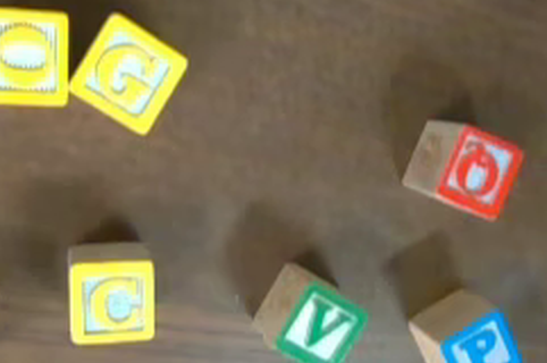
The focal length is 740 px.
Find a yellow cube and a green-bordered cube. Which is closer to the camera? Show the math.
Yellow cube: pixel (132, 71), depth ≈ 25.1 cm
Green-bordered cube: pixel (307, 321), depth ≈ 28.7 cm
Depths: 25.1 < 28.7
Closer to the camera: yellow cube
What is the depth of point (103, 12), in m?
0.275
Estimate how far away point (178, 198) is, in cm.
29.6
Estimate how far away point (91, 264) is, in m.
0.265
